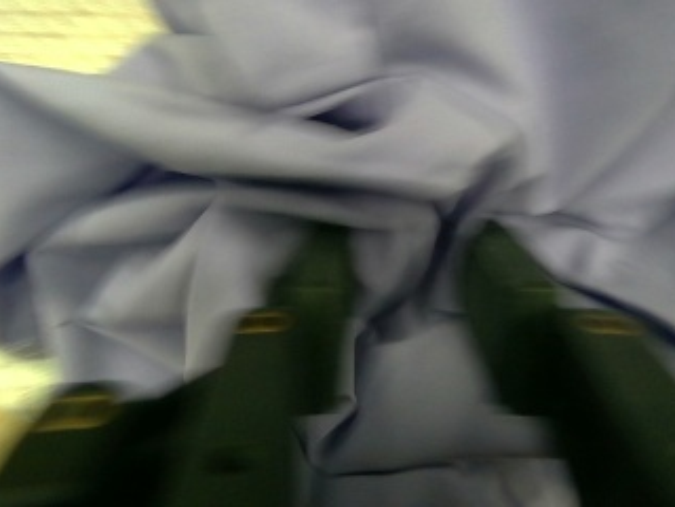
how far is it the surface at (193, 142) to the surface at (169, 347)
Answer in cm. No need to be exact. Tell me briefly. Roughly 5 centimetres in a straight line.
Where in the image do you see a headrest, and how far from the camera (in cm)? I can't answer that: there isn't a headrest in the photo.
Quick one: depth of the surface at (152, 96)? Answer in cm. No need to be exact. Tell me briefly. Close to 9 centimetres.
